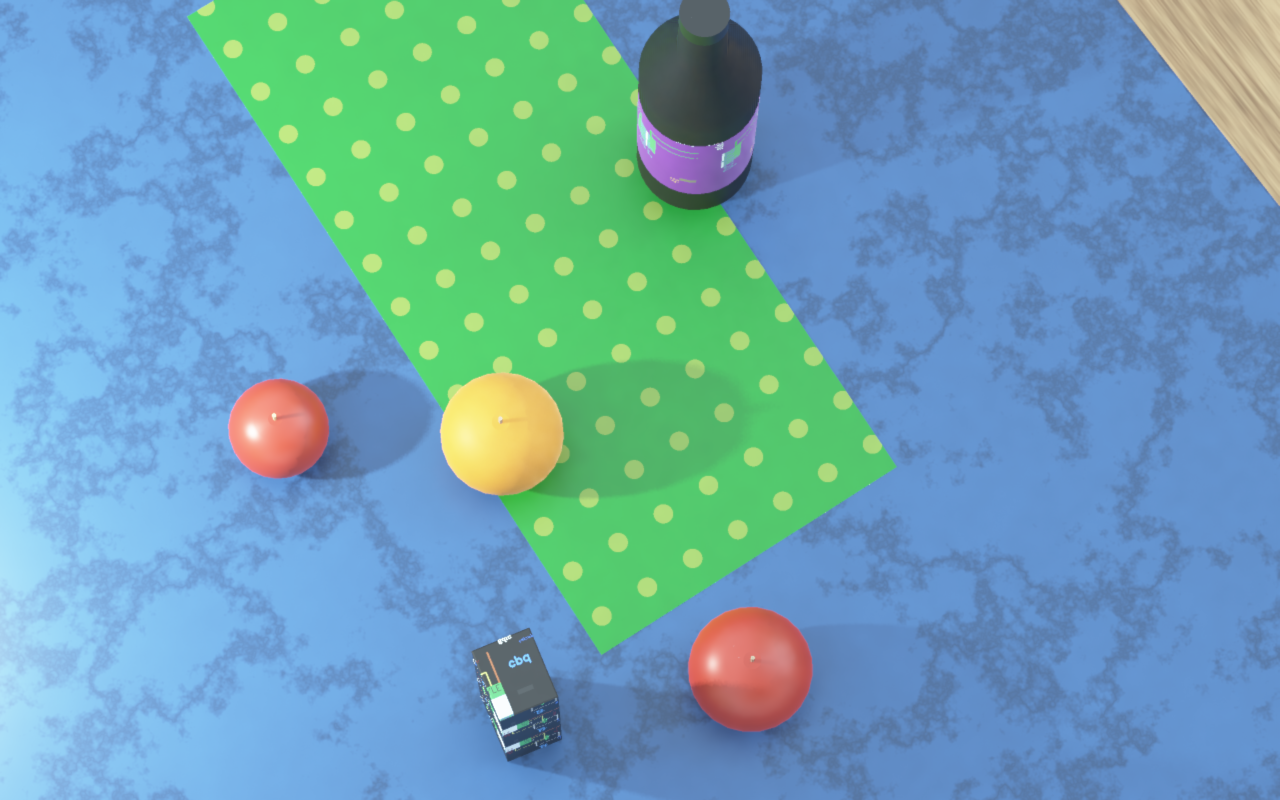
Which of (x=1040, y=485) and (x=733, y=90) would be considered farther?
(x=1040, y=485)

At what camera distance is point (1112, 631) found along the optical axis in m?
2.65

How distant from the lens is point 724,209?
8.899ft

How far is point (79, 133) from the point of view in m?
2.72

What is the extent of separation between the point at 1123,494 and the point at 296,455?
1.746ft

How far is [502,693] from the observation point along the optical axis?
245.6 centimetres

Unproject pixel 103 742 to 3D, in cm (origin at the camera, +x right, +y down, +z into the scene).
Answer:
(-34.1, 21.8, 263.3)

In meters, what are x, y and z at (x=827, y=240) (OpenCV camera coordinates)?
(0.123, -0.104, 2.708)

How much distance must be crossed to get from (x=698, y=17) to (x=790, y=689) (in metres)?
0.44

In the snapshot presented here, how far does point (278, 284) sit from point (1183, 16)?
3.984 feet

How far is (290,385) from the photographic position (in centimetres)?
263.5

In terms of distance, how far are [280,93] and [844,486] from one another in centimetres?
45.3

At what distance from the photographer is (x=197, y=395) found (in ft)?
8.80

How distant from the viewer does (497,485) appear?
261.9 cm

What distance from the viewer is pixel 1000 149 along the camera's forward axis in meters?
2.72

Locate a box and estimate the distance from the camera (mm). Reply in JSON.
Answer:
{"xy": [518, 694], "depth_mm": 2456}
